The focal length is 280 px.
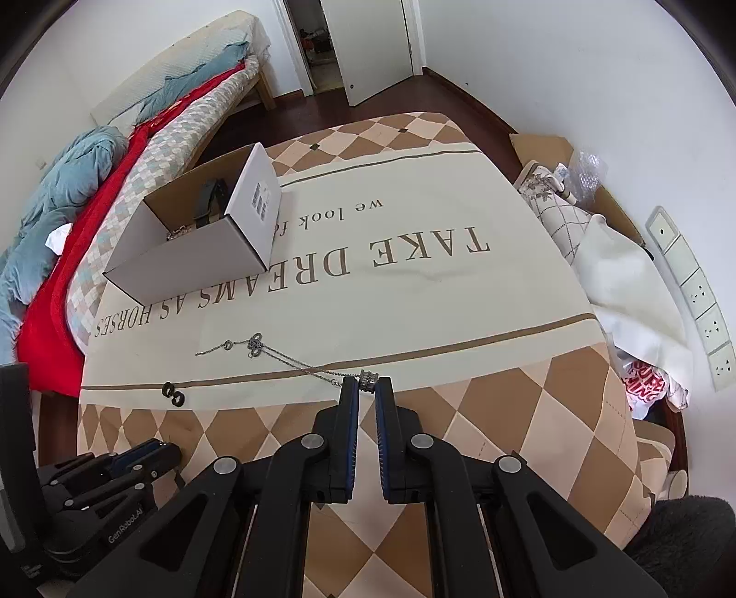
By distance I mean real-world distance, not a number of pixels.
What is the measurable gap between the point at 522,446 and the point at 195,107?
4.219 ft

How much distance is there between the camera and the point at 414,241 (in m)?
0.227

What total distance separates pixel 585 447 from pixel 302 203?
32.8 centimetres

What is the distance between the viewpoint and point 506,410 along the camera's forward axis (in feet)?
0.504

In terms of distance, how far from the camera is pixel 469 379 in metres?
0.168

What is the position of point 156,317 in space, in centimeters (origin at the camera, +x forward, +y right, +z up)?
(24.5, -22.5, -0.5)

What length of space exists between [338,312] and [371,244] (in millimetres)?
68

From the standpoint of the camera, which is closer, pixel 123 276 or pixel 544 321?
pixel 544 321

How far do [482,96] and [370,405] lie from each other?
5.147 feet

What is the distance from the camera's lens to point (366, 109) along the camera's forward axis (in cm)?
135.9

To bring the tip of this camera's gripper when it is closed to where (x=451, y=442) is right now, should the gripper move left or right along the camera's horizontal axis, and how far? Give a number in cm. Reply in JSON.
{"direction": "right", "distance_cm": 5.0}

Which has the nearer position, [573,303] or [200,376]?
[573,303]

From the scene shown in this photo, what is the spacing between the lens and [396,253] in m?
0.223

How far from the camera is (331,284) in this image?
220mm

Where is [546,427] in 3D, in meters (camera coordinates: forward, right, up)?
(0.142, 0.114, -0.072)

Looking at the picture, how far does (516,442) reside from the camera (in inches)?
5.61

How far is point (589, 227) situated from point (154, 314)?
2.683 ft

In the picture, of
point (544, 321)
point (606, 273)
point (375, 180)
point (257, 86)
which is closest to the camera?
point (544, 321)

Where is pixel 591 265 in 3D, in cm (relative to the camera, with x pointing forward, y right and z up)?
(44.3, 46.4, 9.7)

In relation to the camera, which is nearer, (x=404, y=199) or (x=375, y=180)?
(x=404, y=199)

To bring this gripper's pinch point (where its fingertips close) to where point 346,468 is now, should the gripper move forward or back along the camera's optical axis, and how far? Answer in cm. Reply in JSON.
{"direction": "back", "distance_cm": 6.5}

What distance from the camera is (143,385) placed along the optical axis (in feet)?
0.680

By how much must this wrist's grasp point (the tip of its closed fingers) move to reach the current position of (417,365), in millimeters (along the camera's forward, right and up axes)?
(49, 32, 3)

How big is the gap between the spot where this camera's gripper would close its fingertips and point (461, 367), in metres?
0.074

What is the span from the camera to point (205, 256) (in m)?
0.209

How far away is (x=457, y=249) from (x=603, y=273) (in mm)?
468

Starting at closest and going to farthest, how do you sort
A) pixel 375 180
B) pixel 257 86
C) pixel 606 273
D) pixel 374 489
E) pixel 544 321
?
pixel 374 489, pixel 544 321, pixel 375 180, pixel 606 273, pixel 257 86
